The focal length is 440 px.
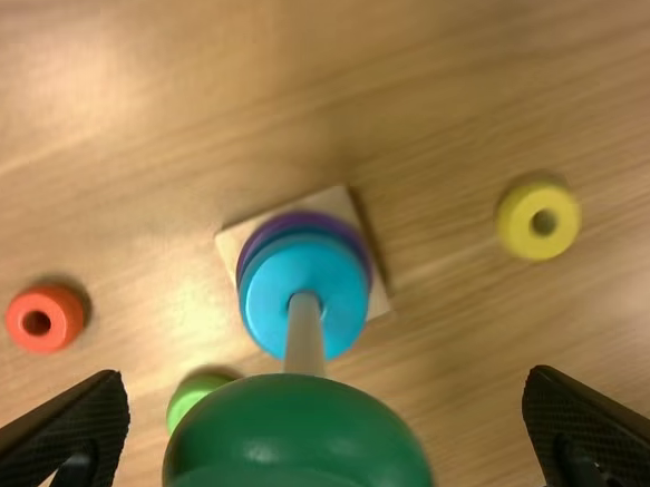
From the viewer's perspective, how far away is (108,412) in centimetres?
7.8

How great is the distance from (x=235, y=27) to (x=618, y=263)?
291 millimetres

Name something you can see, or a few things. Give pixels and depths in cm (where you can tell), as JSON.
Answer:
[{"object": "peg", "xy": [304, 338], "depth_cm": 15.7}, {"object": "dark green ring", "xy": [293, 434]}]

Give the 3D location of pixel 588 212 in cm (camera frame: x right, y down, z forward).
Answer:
(17.3, -2.1, 28.8)

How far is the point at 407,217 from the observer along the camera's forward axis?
282 millimetres

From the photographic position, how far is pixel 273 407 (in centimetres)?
8.3

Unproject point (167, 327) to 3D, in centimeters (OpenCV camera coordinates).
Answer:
(-10.4, 5.5, 28.6)

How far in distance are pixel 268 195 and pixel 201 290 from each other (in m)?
0.08

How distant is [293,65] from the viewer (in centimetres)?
26.1

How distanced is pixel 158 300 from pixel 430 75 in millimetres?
224

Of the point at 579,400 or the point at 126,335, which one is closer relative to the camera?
the point at 579,400

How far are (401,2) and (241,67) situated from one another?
10.4 cm

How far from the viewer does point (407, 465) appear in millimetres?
83

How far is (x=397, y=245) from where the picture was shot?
0.28 m

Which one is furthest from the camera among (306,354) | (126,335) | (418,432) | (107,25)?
(418,432)

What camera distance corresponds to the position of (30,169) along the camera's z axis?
0.865ft

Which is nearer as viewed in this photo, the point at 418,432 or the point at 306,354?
the point at 306,354

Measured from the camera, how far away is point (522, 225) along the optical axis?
26.6 cm
